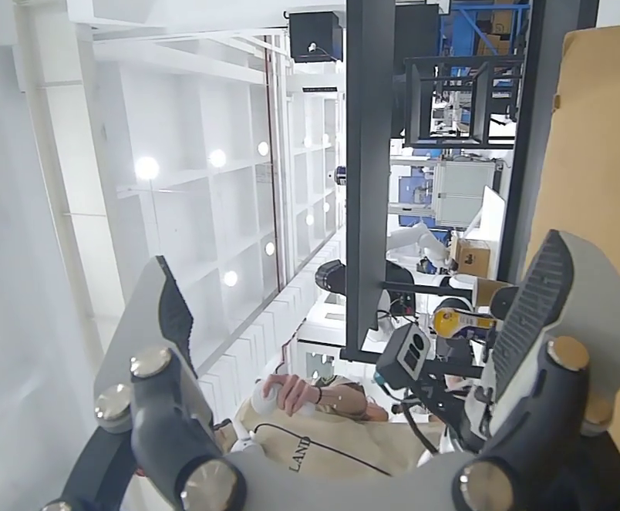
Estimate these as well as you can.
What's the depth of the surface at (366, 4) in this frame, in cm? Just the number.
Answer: 54.3
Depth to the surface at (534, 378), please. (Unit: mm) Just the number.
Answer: 69
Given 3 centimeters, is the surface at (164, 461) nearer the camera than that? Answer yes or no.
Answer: No
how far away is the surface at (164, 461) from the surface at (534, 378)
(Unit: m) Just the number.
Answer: 0.068
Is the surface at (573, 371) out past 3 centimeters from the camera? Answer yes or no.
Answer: Yes
